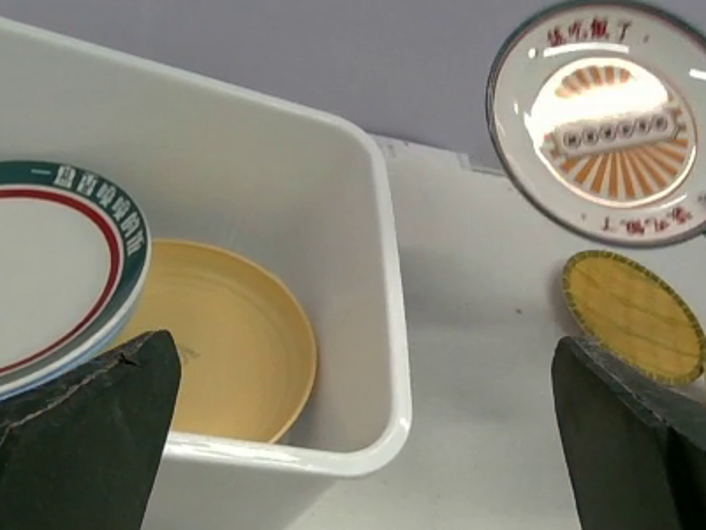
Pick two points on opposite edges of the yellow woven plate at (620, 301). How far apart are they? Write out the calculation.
True size ≈ 17.8 cm
Edges: (570, 259), (700, 373)
Size in pixels = √((700 − 570)² + (373 − 259)²) = 173 px
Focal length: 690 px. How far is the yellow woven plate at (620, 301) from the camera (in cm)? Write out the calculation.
Depth = focal length × true size / size in pixels = 690 × 17.8 / 173 = 71.0 cm
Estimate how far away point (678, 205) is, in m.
0.488
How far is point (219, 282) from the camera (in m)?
0.491
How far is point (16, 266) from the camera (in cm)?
41.9
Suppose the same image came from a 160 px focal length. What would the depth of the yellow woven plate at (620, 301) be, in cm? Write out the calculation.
Depth = focal length × true size / size in pixels = 160 × 17.8 / 173 = 16.5 cm
